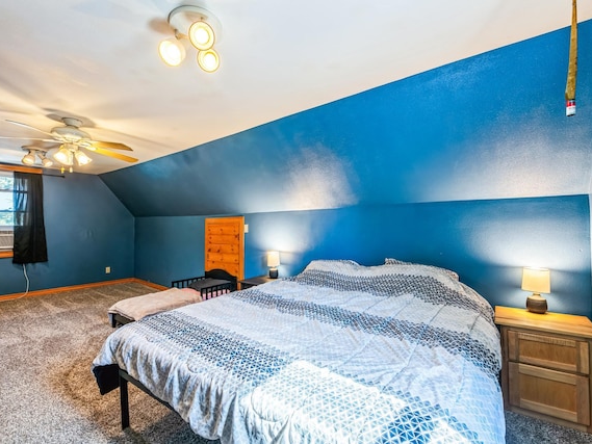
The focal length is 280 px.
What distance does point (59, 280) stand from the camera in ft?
16.8

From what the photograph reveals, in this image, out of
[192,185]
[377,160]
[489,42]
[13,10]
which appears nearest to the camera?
[13,10]

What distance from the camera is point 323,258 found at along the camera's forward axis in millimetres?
3474

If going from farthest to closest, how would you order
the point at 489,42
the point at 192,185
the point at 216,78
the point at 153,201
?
1. the point at 153,201
2. the point at 192,185
3. the point at 216,78
4. the point at 489,42

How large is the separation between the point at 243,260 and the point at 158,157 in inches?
76.6

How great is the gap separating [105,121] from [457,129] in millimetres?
3111

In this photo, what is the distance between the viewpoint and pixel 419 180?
266 centimetres

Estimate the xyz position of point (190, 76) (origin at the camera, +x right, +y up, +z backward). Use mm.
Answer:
(-719, 995, -1915)

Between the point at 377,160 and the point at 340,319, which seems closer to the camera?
the point at 340,319

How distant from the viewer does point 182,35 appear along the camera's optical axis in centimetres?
144

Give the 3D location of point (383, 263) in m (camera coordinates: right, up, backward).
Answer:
(0.94, -0.45, -3.08)

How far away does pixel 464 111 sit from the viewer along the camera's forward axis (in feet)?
6.72

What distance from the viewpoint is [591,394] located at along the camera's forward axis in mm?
1780

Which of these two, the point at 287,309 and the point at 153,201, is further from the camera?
the point at 153,201

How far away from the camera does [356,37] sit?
1.55 metres

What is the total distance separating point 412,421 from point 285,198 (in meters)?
2.86

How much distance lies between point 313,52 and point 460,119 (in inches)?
47.3

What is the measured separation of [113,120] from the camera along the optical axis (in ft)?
8.74

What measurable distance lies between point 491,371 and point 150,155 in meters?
4.26

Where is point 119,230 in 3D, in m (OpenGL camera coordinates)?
(-3.75, -0.18, -5.91)

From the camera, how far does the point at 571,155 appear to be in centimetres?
201

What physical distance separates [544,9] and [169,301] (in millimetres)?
3774

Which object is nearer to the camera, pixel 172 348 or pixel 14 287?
pixel 172 348
